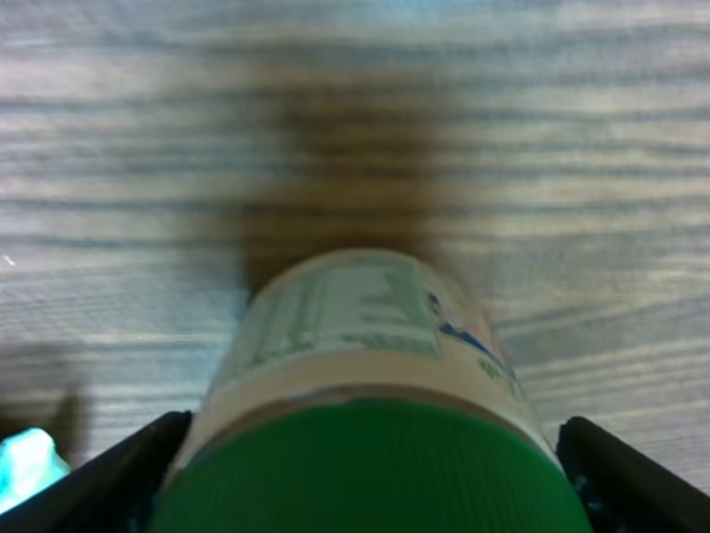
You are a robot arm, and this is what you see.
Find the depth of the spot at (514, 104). approximately 10.6 centimeters
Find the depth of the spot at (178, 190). approximately 11.4 centimeters
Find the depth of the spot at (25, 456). approximately 11.6 centimeters
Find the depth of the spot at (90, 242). approximately 11.8 centimeters
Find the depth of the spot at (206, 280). approximately 12.2 centimeters
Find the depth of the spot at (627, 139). approximately 10.9 centimeters
